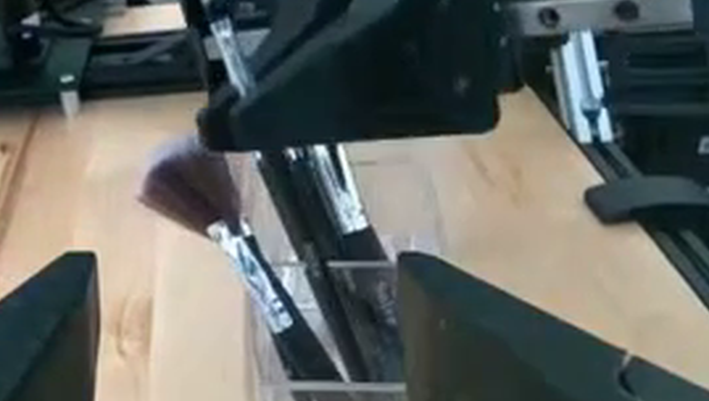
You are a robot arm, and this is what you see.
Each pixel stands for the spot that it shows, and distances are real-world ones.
point-to-point distance the spot at <425, 96>–the spot at <372, 178>: 25 cm
the spot at <694, 365> or the spot at <641, 391> farther away: The spot at <694, 365>
the spot at <156, 238> depth (from camera): 44 cm
